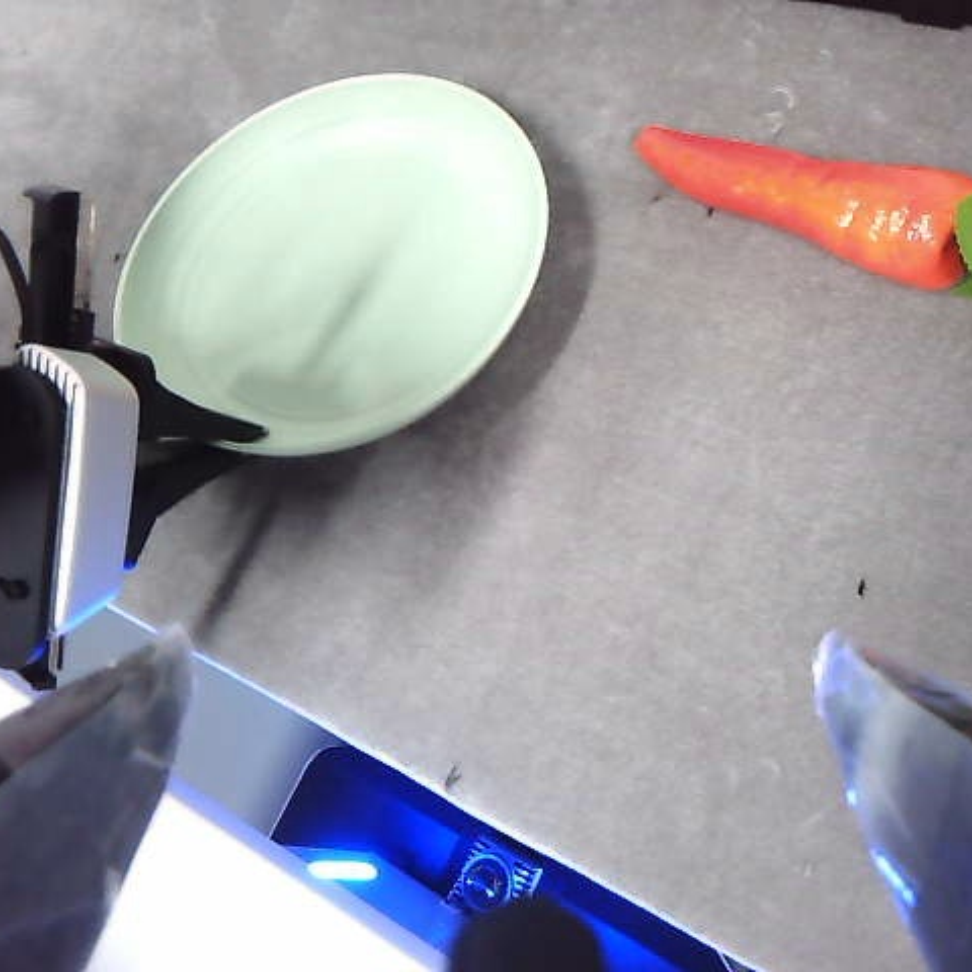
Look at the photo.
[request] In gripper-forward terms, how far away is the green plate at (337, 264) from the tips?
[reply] 32.0 cm from the fingertips.
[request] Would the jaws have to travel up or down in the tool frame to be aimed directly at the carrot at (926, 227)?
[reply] You'd move up.
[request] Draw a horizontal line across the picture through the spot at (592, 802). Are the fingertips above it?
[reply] Yes.
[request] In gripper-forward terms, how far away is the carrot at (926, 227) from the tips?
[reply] 20.4 cm from the fingertips.
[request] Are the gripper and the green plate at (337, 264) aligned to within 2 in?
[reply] No
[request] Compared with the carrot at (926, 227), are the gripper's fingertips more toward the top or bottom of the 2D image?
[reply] The gripper's fingertips are nearer the bottom of the 2D image than the carrot at (926, 227).
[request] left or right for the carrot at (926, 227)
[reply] The answer is right.
